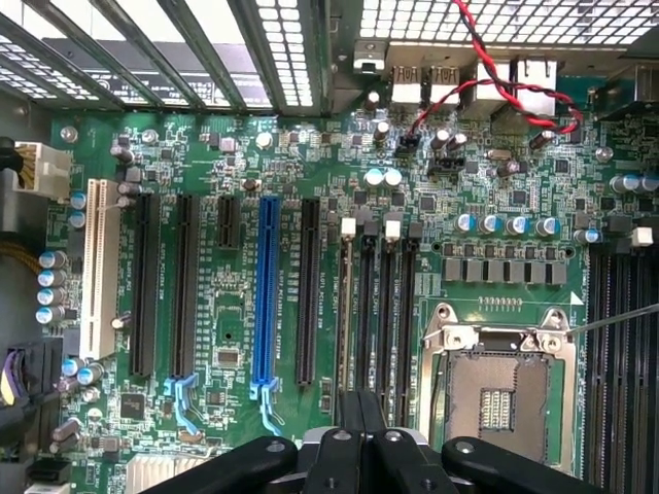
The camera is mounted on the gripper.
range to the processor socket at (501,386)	0.201m
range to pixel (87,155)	0.207m
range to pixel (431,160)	0.200m
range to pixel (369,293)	0.203m
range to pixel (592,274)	0.202m
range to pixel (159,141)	0.207m
